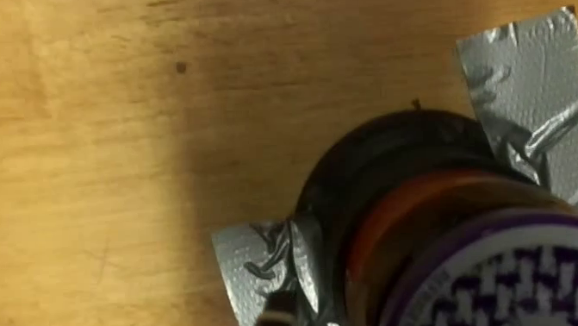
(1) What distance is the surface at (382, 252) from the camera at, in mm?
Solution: 153mm
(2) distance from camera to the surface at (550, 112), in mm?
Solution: 252mm
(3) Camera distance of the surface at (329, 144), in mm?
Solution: 256mm
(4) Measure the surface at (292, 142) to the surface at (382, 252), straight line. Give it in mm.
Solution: 110mm
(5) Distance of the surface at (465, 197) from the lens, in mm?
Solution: 149mm
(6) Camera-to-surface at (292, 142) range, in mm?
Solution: 256mm
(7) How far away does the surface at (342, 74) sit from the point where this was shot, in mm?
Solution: 253mm
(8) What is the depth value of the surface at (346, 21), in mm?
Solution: 250mm
